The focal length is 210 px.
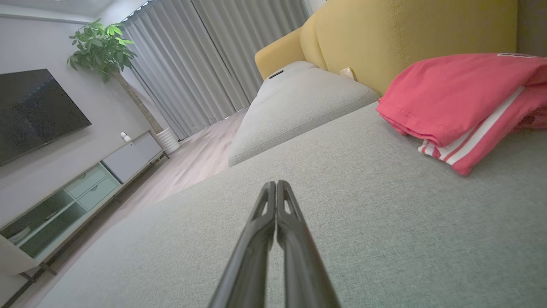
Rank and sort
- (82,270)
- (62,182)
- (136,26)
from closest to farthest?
1. (82,270)
2. (62,182)
3. (136,26)

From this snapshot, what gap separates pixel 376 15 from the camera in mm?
523

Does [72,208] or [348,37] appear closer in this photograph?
[348,37]

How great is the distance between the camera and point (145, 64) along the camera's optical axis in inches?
139.74

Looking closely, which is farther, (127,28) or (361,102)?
(127,28)

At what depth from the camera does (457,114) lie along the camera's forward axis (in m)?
0.205

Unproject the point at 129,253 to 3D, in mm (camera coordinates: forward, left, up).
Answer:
(374, 261, -150)

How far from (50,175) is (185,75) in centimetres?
248.1

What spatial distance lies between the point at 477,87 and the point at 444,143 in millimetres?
68

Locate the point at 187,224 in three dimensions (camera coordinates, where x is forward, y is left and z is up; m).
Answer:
(0.355, 0.146, -0.092)

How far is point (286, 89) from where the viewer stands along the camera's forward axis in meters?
1.094

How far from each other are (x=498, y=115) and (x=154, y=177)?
296.5 cm

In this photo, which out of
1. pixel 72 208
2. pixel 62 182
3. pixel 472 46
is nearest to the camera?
pixel 472 46

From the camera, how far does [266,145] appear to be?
69.1 cm

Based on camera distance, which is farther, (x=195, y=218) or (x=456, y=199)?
(x=195, y=218)

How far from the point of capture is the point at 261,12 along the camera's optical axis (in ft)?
10.441

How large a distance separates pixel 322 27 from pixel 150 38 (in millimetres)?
3447

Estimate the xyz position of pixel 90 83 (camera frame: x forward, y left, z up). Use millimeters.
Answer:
(2716, 2447, 1167)

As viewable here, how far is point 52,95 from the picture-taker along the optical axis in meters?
2.149

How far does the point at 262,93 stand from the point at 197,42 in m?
2.702

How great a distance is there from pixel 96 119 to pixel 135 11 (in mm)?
1913

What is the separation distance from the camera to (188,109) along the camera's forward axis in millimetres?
3934

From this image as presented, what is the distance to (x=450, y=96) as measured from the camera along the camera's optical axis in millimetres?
221
